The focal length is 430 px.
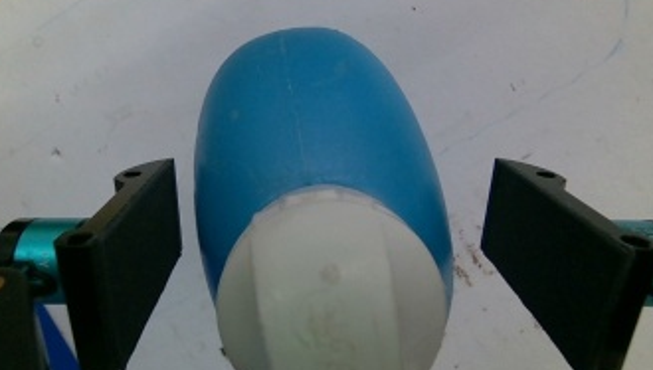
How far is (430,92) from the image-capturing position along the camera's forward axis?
24.4 cm

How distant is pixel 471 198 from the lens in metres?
0.253

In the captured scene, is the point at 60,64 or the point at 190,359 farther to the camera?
the point at 190,359

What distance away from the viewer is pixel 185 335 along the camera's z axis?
0.847ft

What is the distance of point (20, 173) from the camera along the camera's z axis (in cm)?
24.3

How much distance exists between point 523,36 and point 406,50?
0.064 metres

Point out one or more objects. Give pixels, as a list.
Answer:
- upright blue bottle (321, 165)

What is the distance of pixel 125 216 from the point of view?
0.073 metres

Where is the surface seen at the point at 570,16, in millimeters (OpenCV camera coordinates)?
(133, -92, 242)

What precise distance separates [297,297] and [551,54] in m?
0.245

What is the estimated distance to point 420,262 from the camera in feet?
0.157

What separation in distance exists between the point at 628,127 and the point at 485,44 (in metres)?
0.093

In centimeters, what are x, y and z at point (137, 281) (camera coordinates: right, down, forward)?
(-3.5, 1.8, 7.8)

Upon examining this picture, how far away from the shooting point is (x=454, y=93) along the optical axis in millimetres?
245

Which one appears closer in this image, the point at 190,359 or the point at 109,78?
the point at 109,78

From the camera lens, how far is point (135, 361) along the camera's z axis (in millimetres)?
260

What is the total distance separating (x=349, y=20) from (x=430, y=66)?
0.170ft

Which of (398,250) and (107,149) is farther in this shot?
(107,149)
